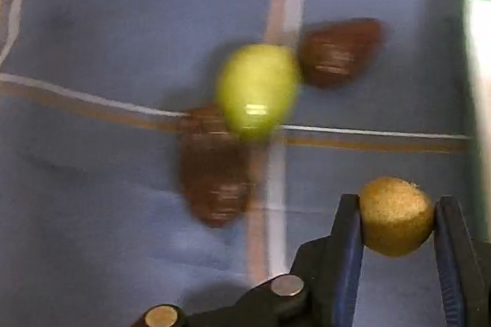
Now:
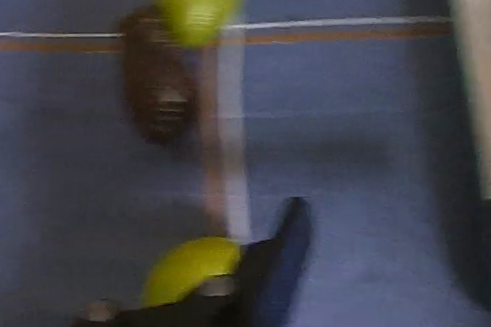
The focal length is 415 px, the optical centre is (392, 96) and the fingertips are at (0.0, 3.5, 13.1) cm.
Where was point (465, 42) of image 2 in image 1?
[480, 159]
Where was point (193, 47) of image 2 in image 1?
[248, 145]
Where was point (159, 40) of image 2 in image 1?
[218, 136]
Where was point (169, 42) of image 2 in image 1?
[228, 139]
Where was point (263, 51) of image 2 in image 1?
[308, 152]
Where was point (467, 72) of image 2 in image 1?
[480, 185]
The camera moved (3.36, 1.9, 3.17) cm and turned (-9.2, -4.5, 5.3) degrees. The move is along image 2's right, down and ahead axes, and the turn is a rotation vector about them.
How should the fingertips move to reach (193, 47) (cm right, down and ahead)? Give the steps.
Same point in image 1: (248, 145)
Lens distortion: too large to triangulate
Estimated depth: about 16.5 cm
Right of the camera: about -8.7 cm
Down from the camera: about -2.1 cm
From the fingertips = (right, down, depth) - fingertips = (-8.7, -2.1, 16.5) - (0.0, 3.5, 13.1) = (-8.7, -5.6, 3.4) cm
Between the fingers? no
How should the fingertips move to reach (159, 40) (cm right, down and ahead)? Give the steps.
Same point in image 1: (218, 136)
Lens distortion: too large to triangulate
Estimated depth: about 14.4 cm
Right of the camera: about -9.2 cm
Down from the camera: about -2.2 cm
From the fingertips = (right, down, depth) - fingertips = (-9.2, -2.2, 14.4) - (0.0, 3.5, 13.1) = (-9.2, -5.7, 1.3) cm
Between the fingers? no
